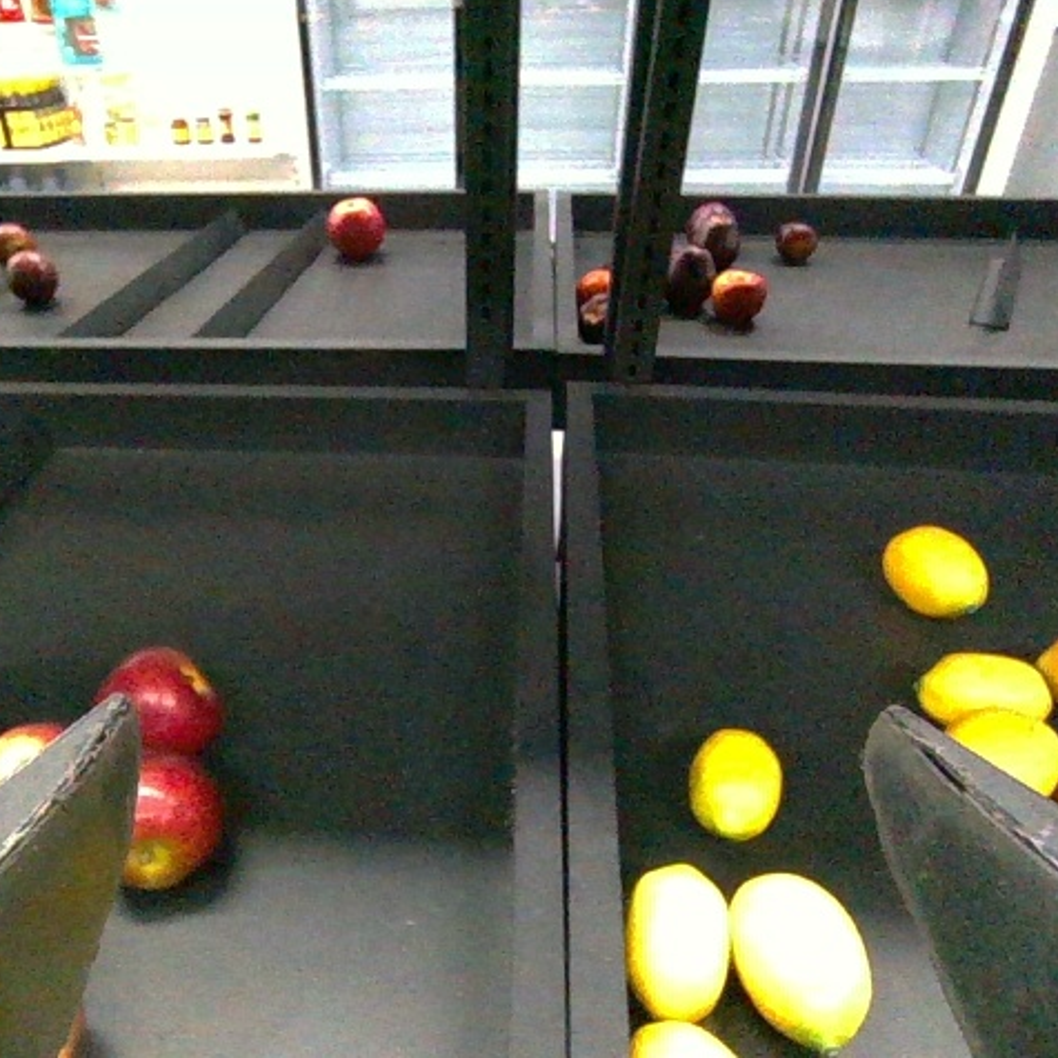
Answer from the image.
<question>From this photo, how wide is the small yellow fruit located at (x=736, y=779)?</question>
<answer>2.2 inches</answer>
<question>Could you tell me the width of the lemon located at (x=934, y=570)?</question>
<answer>3.2 inches</answer>
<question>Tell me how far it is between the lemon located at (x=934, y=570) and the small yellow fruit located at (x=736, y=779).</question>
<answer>11.6 inches</answer>
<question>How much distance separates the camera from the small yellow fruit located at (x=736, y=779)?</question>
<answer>21.2 inches</answer>
